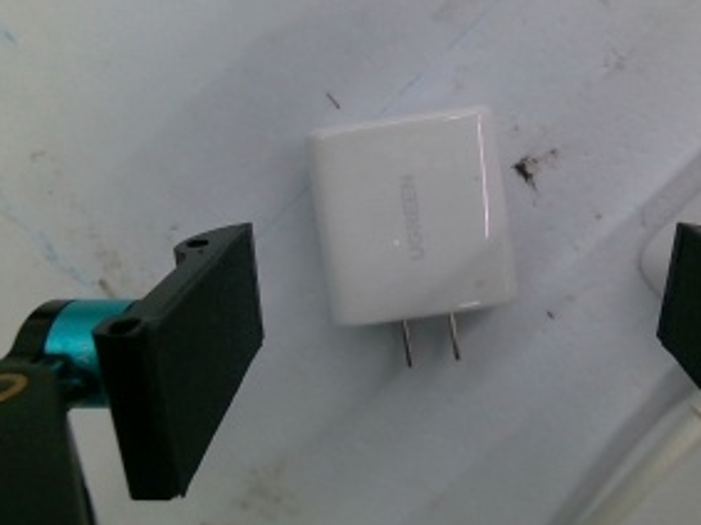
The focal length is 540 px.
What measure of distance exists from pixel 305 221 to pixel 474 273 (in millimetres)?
54

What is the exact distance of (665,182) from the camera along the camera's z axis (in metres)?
0.142

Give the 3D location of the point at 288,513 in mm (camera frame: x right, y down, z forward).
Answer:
(-18, 75, 165)

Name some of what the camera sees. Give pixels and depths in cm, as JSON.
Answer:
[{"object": "white charger", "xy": [414, 219], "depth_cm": 12.3}]

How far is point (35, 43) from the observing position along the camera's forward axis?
157 mm

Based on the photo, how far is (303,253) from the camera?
15.6 centimetres

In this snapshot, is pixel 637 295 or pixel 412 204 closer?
pixel 412 204

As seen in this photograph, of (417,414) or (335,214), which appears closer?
(335,214)

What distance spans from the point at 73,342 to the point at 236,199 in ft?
0.259

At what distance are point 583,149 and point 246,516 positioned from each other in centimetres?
14.6

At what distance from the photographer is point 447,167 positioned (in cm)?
12.0

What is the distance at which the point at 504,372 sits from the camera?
153 mm

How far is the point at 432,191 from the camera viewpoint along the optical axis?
0.121 metres

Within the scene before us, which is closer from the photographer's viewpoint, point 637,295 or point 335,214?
point 335,214

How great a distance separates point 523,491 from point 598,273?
0.225ft

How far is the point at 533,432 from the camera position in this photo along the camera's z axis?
0.505 feet

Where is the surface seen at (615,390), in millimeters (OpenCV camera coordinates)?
(78, 38, 150)

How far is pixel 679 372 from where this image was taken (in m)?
0.147
